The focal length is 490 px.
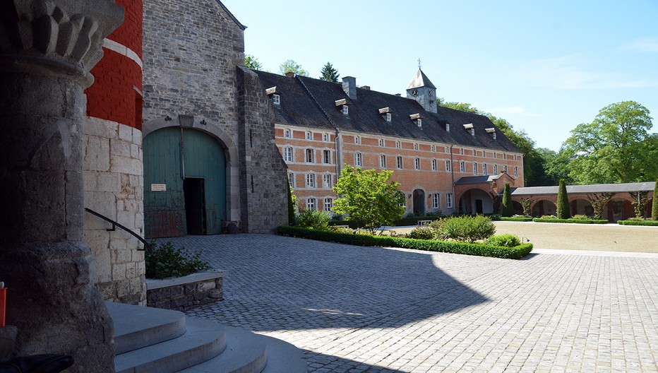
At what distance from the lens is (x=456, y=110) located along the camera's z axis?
53406 mm

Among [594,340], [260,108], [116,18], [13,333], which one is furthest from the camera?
[260,108]

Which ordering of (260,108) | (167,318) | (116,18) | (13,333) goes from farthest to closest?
(260,108)
(167,318)
(116,18)
(13,333)

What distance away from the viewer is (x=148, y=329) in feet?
14.3

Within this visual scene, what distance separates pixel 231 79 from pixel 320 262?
881cm

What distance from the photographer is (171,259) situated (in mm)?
8445

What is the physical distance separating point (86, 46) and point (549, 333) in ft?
19.9

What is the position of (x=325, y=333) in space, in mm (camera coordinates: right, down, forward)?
(-41, 1904, 6312)

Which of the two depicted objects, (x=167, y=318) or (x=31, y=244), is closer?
(x=31, y=244)

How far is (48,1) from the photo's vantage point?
288 centimetres

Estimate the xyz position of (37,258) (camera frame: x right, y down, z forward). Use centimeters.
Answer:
(-167, 41, 279)

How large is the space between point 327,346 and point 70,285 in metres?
3.42

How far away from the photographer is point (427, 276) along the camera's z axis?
1149cm

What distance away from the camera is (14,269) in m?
2.76

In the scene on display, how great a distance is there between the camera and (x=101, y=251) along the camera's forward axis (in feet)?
21.1

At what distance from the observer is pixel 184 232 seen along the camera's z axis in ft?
55.8

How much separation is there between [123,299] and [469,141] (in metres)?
46.3

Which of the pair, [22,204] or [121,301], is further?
[121,301]

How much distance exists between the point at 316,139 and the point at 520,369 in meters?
30.1

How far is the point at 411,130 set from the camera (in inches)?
1709

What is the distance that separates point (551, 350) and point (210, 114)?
14565mm

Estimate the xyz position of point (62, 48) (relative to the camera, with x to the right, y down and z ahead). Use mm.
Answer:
(-1641, -850, 3004)

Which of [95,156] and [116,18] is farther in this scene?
[95,156]
